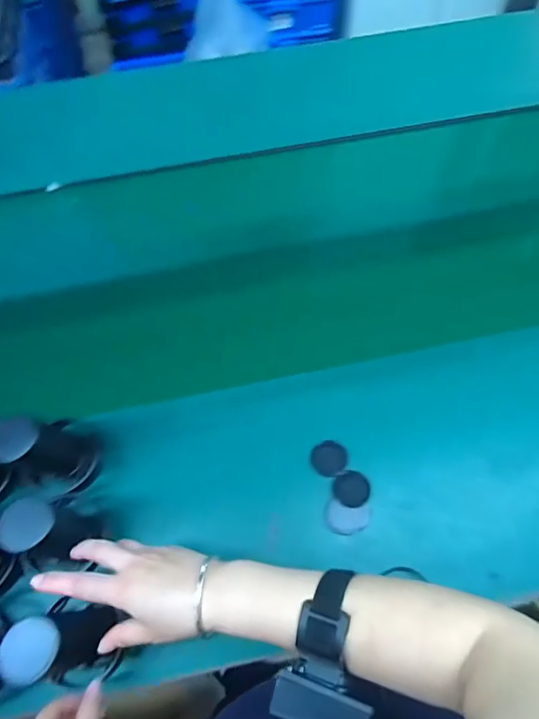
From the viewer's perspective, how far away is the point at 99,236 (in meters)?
1.234

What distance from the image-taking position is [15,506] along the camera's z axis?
44.1 centimetres

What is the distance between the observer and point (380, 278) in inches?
38.83

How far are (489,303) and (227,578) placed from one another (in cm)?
78.9

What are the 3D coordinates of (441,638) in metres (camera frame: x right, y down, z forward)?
(0.114, 0.184, 0.295)

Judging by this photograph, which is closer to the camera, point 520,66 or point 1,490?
point 1,490

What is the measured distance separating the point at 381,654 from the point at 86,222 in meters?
1.212

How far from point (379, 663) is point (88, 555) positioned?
259 mm

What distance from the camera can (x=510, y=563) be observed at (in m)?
0.558

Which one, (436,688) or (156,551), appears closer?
(436,688)

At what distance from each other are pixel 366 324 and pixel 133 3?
59.98 inches

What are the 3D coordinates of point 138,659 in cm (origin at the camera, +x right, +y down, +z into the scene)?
(-14.9, 34.2, 50.8)

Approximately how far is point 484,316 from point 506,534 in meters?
0.474

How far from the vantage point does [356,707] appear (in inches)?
12.40

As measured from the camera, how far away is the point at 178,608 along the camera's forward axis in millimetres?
352

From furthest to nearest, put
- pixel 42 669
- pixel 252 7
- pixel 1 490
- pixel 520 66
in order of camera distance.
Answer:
pixel 252 7
pixel 520 66
pixel 1 490
pixel 42 669

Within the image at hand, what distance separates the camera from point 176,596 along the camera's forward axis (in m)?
0.355

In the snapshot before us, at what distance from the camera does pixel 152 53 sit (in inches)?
68.70

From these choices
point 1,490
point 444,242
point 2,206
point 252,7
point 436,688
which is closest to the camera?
point 436,688

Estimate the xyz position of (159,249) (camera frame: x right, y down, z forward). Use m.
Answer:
(-0.334, -0.335, 1.356)

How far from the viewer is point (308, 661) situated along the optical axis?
1.086 feet

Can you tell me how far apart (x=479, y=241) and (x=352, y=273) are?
265 mm

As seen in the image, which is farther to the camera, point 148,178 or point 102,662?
point 148,178
